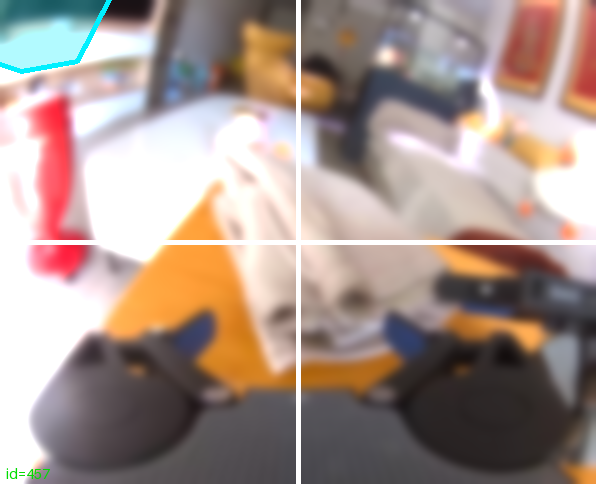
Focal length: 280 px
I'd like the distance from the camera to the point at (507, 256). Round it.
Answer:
Estimated at 0.6 metres.
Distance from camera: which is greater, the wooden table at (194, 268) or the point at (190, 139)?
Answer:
Looks like the point at (190, 139).
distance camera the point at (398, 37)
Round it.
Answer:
The point at (398, 37) sits about 1.7 metres away.
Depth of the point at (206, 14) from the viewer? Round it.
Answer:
Estimated at 2.5 metres.
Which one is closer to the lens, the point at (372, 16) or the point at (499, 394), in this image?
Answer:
That would be the point at (499, 394).
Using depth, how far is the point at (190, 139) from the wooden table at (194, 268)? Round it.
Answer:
About 0.7 metres apart.
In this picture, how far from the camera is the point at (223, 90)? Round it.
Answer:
Maybe 3.8 metres.
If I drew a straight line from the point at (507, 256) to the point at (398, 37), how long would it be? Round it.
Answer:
2.1 metres or so.
